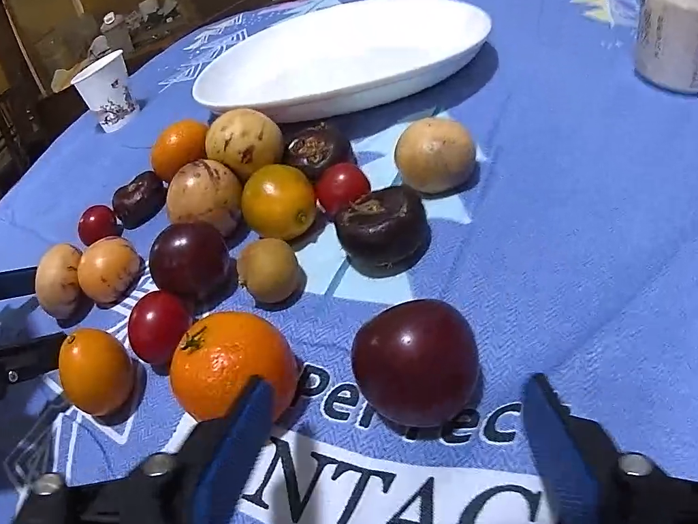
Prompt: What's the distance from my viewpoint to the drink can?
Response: 8.5 inches

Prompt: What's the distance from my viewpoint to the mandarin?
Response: 4.8 inches

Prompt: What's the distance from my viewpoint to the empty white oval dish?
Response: 14.2 inches

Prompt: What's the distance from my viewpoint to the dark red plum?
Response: 4.6 inches

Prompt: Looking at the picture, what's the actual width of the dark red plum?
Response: 1.5 inches

